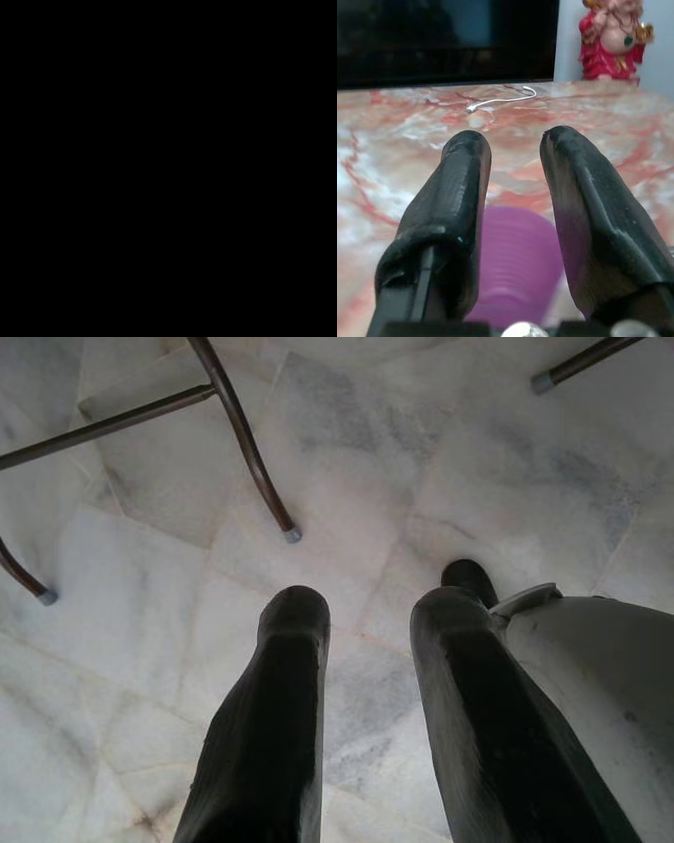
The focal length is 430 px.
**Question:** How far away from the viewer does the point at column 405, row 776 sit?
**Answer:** 0.645 m

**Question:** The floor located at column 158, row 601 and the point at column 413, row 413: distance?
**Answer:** 0.483 m

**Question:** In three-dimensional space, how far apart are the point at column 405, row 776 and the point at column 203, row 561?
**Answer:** 0.453 m

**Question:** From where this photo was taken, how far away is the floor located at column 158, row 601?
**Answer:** 0.688 m

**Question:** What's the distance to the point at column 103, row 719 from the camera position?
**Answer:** 0.727 m

